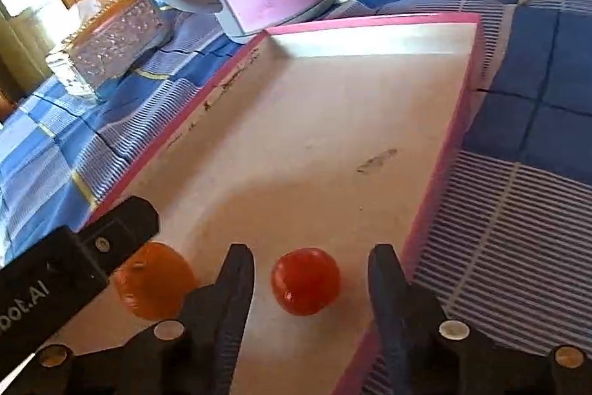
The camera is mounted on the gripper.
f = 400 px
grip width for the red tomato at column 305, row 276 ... 0.028 m
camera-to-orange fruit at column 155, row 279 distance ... 0.166 m
